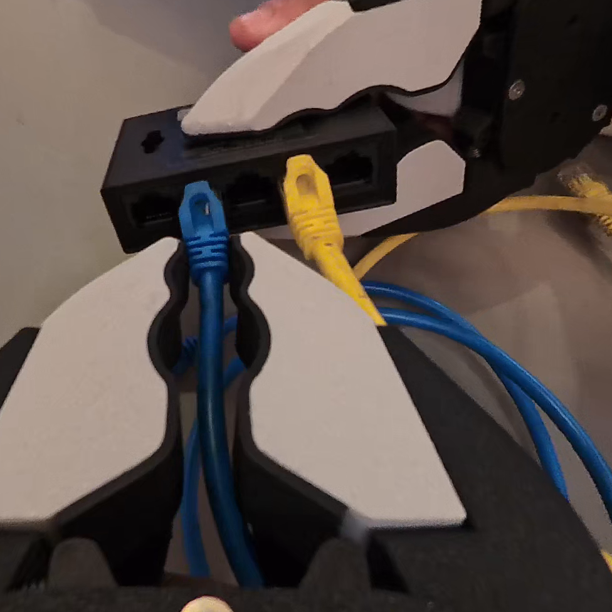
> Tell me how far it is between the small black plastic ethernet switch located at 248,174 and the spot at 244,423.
0.086m
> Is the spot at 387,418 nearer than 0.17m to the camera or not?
yes
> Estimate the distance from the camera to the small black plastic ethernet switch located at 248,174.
0.141m
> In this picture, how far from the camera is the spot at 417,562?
0.063m
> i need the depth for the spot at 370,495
0.069m
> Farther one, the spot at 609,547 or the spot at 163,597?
the spot at 609,547
